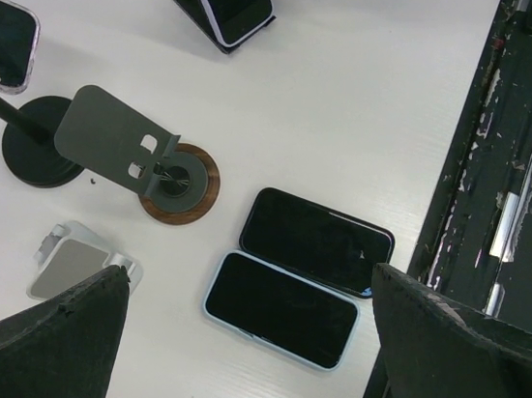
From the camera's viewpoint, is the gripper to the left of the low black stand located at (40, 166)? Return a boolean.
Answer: False
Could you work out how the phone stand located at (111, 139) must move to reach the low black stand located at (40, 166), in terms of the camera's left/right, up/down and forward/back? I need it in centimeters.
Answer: 12.0 centimetres to the left; 1.0 centimetres down; 10.8 centimetres forward.
